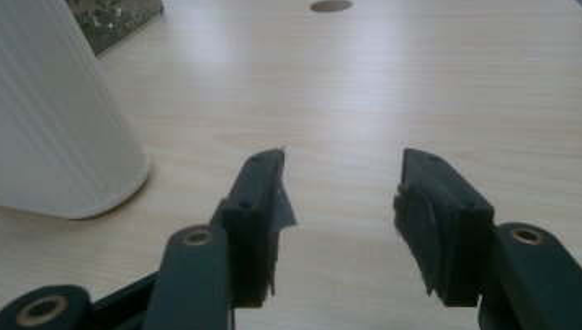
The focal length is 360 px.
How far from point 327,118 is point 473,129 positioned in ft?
0.29

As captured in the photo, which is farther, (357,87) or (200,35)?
(200,35)

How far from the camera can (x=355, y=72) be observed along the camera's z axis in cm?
26.9

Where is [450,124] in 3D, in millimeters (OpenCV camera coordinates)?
(95, -24, 205)

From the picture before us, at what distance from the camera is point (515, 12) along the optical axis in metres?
0.31

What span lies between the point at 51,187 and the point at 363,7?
327 mm

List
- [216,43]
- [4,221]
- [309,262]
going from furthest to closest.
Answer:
[216,43] > [4,221] > [309,262]

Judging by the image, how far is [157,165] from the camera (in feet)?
0.72

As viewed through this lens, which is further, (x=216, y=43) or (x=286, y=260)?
(x=216, y=43)

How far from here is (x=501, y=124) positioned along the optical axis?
19.8 cm

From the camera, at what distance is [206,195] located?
194 mm

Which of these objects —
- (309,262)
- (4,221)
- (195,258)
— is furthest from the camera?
(4,221)

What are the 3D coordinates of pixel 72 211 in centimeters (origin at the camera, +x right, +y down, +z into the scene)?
(-11.1, 2.4, 18.8)

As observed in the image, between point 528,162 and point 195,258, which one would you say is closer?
point 195,258

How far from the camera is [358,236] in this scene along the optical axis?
15.8 centimetres

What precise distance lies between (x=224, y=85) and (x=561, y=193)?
231 millimetres

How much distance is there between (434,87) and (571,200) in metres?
0.11

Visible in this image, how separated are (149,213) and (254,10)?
30.9cm

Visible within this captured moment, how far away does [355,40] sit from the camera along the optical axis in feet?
1.03

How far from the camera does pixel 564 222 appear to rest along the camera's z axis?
5.74 inches

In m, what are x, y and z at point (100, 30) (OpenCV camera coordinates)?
(-0.192, -0.137, 0.364)

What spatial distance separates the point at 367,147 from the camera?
20.2cm

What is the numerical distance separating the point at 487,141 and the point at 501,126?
0.02 m
